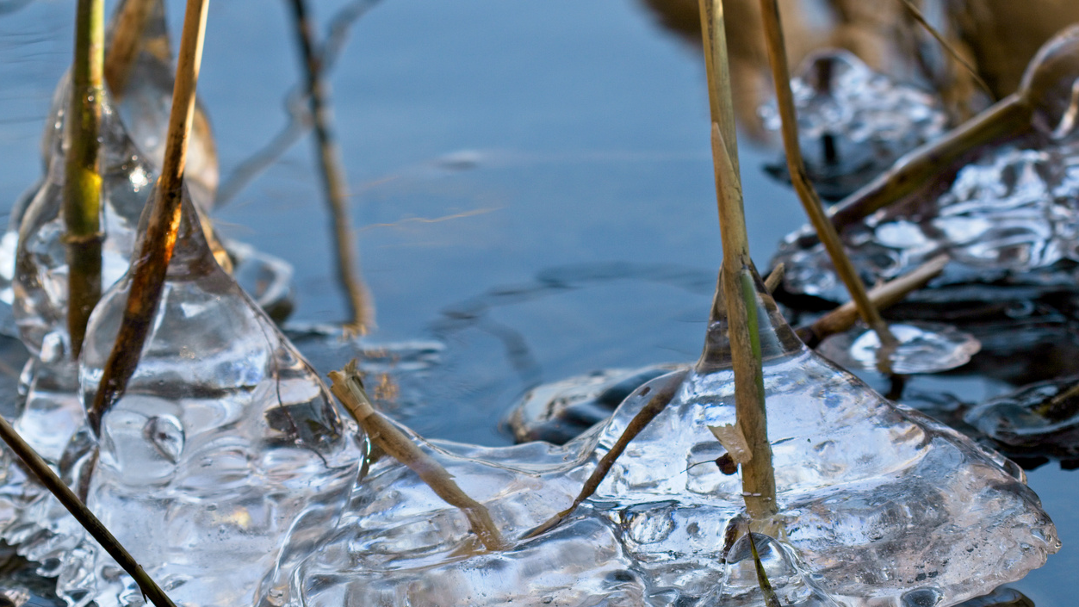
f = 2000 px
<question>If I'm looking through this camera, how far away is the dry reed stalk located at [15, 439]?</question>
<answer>About 63.6 cm.</answer>
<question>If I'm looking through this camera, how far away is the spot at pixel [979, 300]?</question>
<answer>About 95.5 cm.</answer>
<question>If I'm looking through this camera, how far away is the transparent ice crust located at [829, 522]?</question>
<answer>About 68.3 cm.</answer>
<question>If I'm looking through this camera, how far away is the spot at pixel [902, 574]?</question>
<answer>About 67.8 cm.</answer>
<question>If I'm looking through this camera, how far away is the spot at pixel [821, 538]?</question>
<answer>About 68.1 cm.</answer>
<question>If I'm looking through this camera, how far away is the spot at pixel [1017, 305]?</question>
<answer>About 94.5 cm.</answer>
